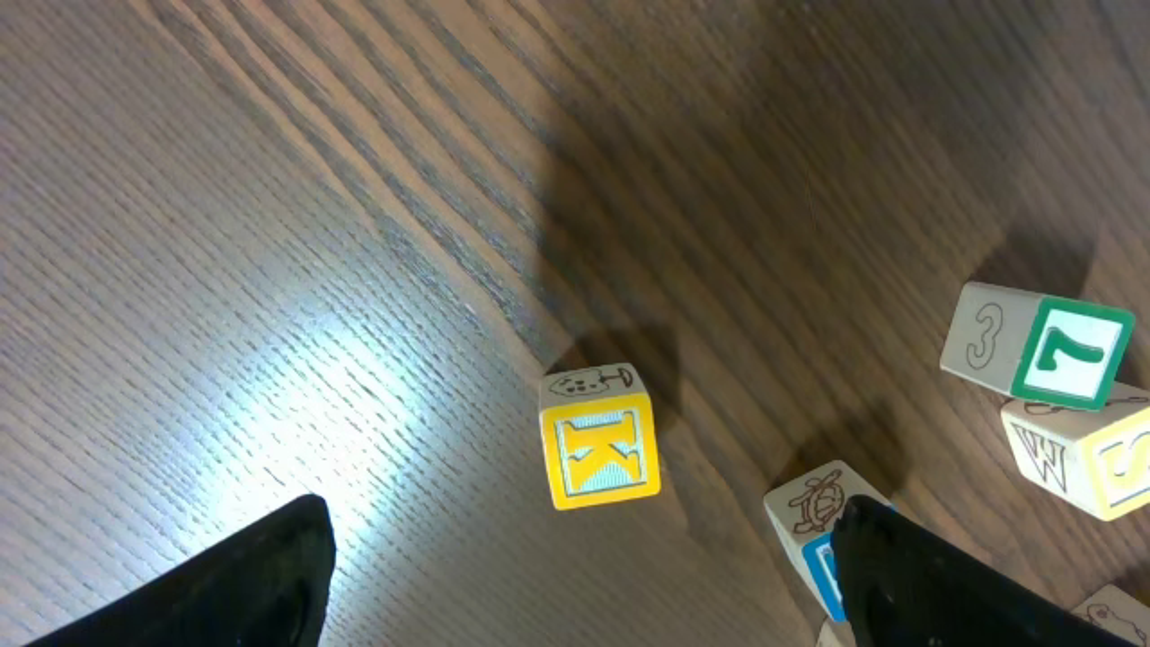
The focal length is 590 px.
To put the wooden cube near (597, 421) where the white cube near (1080, 450) is, should it go right or left in the photo? Answer: right
is a 2 inches opening between the fingers too small for the wooden cube near (597, 421)? Answer yes or no. Answer: no
